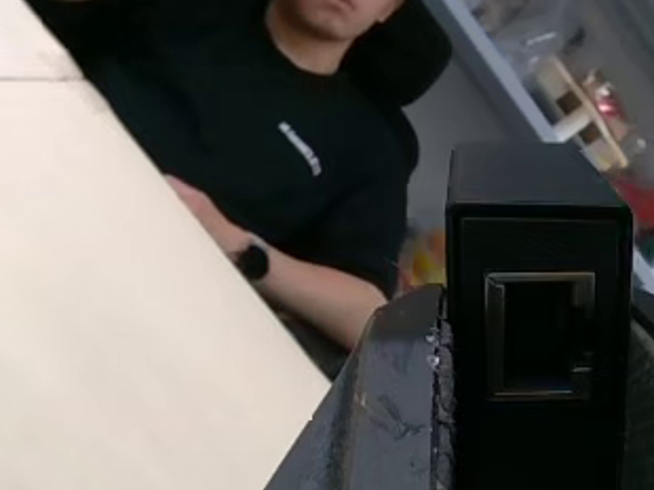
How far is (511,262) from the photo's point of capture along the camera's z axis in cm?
8.6

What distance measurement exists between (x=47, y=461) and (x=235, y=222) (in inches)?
28.30

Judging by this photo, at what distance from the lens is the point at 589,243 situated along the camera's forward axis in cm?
8.4

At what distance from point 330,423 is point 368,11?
3.540 feet

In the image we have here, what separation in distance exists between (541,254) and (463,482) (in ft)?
0.089

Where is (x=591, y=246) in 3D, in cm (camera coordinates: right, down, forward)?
(2.8, 0.0, 8.4)

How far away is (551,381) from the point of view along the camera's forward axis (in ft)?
0.287

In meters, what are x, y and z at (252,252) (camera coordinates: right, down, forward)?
(-0.080, 0.008, 0.940)

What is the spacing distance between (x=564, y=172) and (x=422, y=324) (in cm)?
3.0

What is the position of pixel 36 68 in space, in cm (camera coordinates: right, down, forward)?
(-20.0, -12.4, 61.5)

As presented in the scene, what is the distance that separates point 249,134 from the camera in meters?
1.059

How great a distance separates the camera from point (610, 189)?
9.0 centimetres

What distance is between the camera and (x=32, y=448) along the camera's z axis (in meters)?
0.326

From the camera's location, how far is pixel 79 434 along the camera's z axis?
0.357m

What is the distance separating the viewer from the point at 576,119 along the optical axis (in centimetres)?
153.8

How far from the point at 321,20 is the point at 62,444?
83.6 centimetres

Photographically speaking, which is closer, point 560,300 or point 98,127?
point 560,300

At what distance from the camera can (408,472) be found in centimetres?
6.6

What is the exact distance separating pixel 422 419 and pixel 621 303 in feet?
0.093
